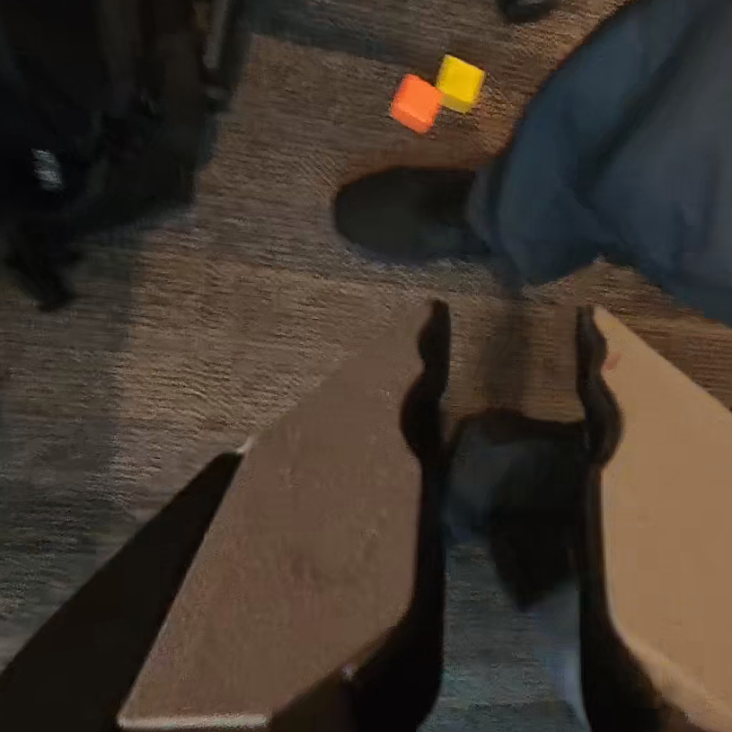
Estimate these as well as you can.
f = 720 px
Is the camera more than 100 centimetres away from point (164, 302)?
No.
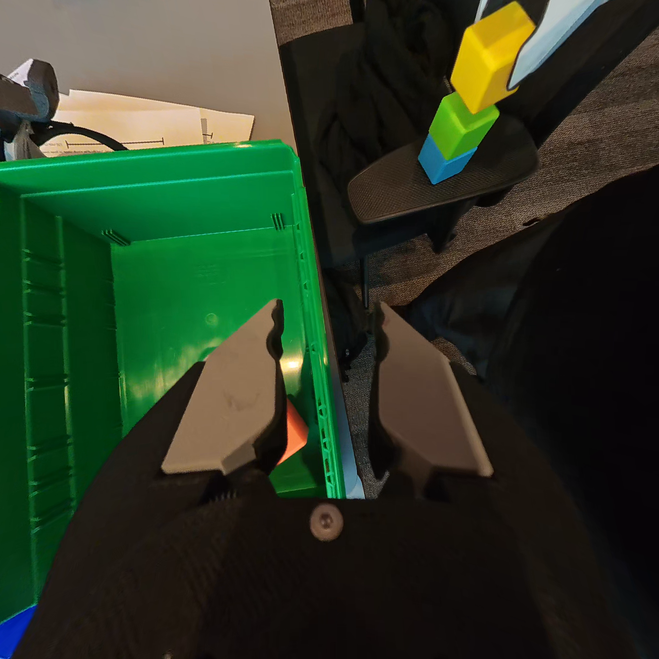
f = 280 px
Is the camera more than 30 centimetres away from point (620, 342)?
No.
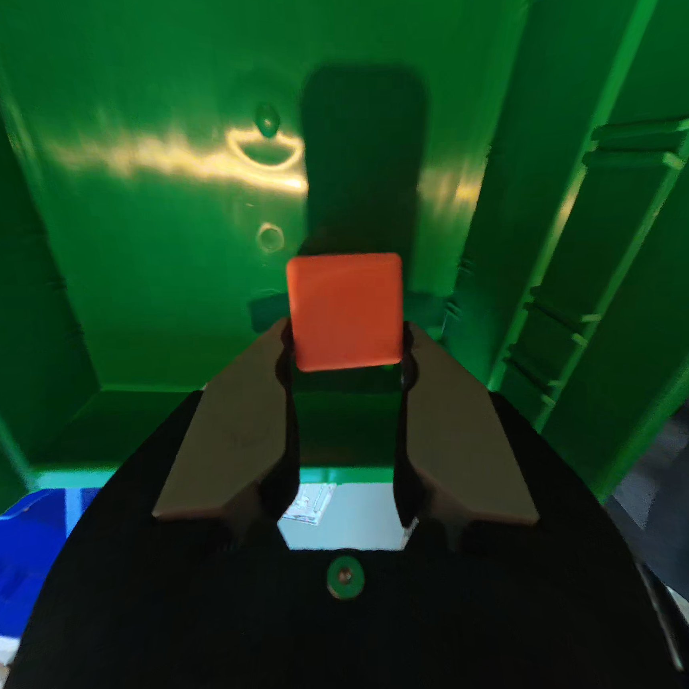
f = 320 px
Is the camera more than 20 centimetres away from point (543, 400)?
No.
